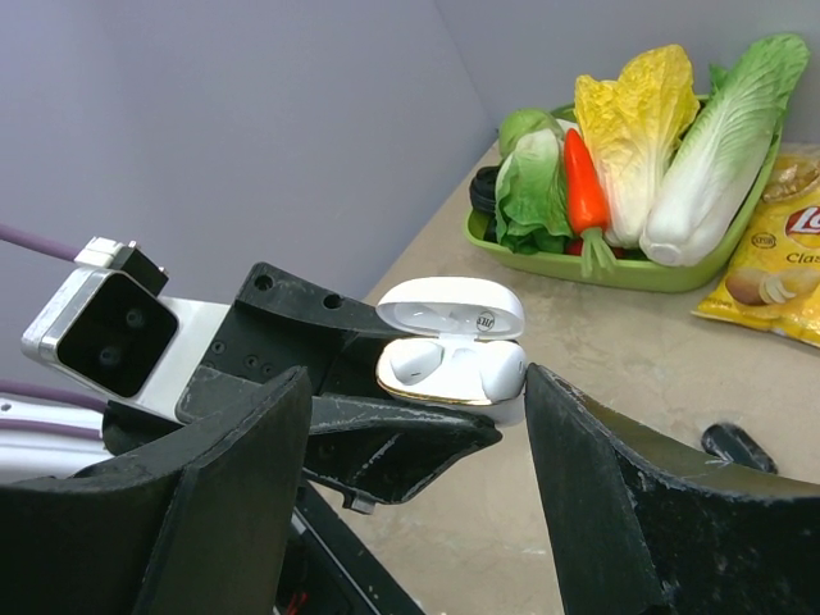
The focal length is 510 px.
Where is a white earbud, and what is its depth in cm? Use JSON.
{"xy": [417, 358], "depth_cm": 16.5}
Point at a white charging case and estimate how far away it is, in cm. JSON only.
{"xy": [463, 313], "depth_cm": 16.2}
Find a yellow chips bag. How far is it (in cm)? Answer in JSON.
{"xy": [766, 291], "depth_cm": 49.8}
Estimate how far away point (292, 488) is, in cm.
12.7
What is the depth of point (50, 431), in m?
0.325
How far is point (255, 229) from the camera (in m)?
0.740
